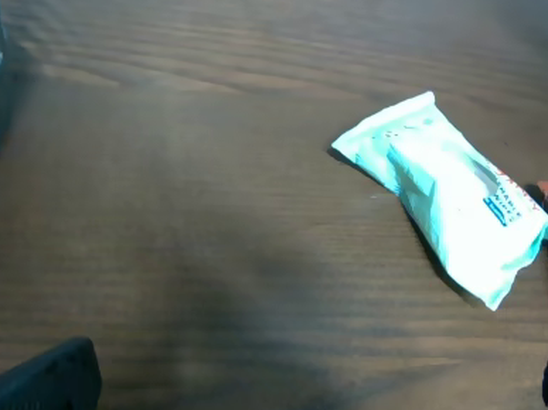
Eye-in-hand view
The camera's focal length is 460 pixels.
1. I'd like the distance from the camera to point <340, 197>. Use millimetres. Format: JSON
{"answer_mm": 258}
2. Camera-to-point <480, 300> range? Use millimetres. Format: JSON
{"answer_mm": 231}
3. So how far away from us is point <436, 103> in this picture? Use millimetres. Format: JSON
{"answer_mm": 317}
